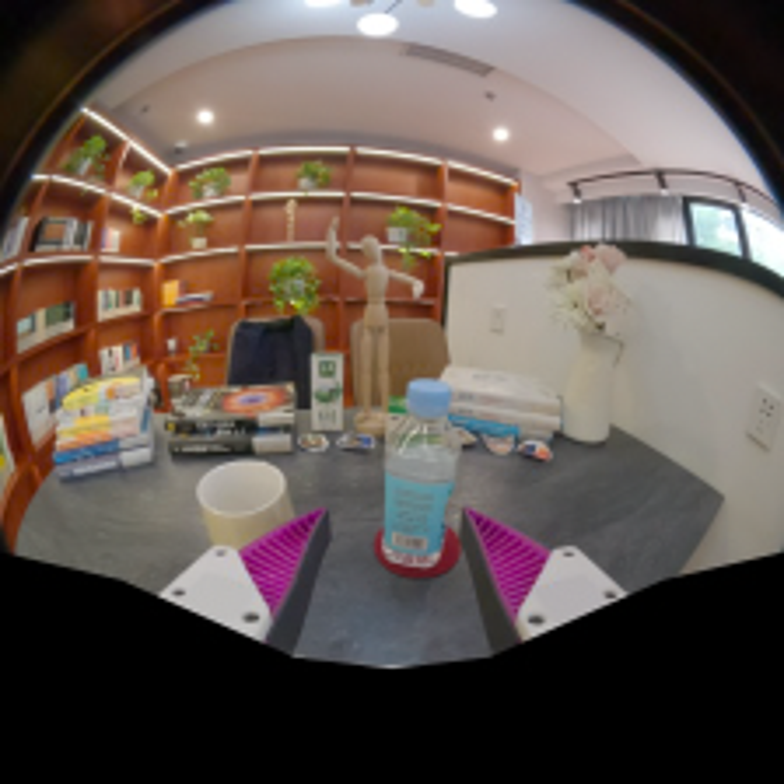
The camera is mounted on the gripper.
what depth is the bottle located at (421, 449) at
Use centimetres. approximately 19.2 cm
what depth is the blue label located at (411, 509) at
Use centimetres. approximately 20.2 cm
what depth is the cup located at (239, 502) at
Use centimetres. approximately 25.2 cm
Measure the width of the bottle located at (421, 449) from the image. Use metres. approximately 0.045 m
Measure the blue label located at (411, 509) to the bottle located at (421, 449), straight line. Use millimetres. approximately 47 mm
